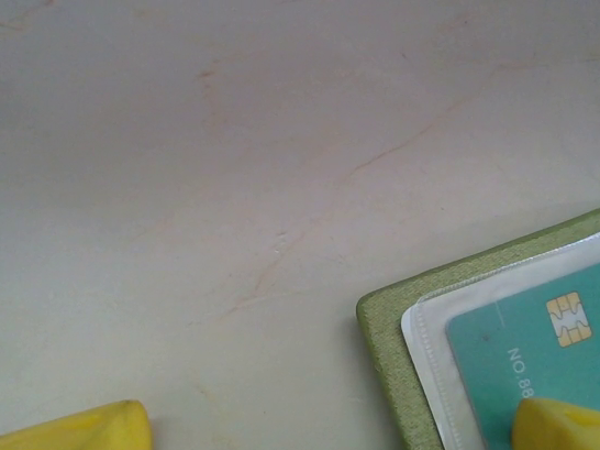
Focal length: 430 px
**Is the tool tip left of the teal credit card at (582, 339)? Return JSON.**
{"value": true}

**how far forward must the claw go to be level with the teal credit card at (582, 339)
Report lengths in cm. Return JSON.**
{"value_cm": 1.2}

